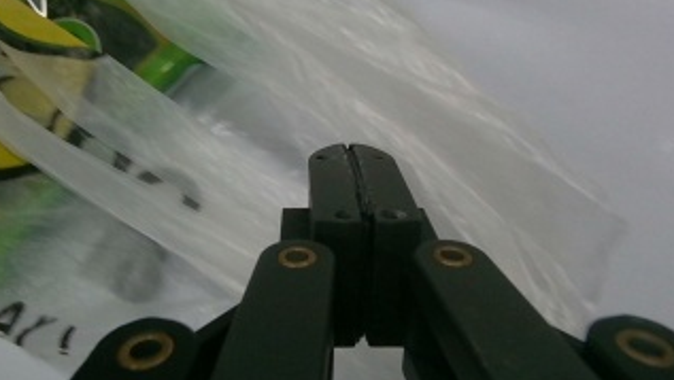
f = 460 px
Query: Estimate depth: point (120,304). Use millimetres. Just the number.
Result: 144
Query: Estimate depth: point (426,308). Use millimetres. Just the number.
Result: 68
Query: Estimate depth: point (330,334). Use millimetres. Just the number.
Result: 62
